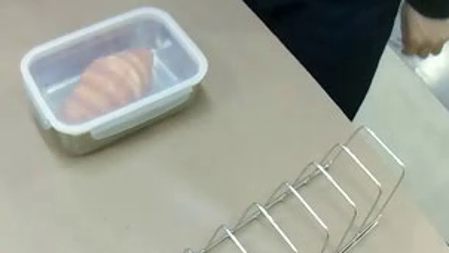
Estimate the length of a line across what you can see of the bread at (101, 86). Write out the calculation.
Real size ~ 10.9 cm
Opposite edges: (67, 99), (152, 68)
Size in pixels = sqrt((152 - 67)**2 + (99 - 68)**2) = 90 px
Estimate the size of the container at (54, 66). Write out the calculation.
Real size ~ 19.8 cm
Opposite edges: (35, 110), (195, 46)
Size in pixels = sqrt((195 - 35)**2 + (110 - 46)**2) = 172 px
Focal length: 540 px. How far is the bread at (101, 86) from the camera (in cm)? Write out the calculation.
Distance from the camera = focal length * real size / size in pixels = 540 * 10.9 / 90 = 65.4 cm
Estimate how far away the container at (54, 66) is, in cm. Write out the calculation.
Distance from the camera = focal length * real size / size in pixels = 540 * 19.8 / 172 = 62.2 cm
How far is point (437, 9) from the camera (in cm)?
66.9
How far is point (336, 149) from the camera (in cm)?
60.7
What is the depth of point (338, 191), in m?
0.579
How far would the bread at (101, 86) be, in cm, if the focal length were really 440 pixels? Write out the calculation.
Distance from the camera = focal length * real size / size in pixels = 440 * 10.9 / 90 = 53.3 cm
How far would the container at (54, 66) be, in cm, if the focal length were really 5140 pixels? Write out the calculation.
Distance from the camera = focal length * real size / size in pixels = 5140 * 19.8 / 172 = 591.7 cm
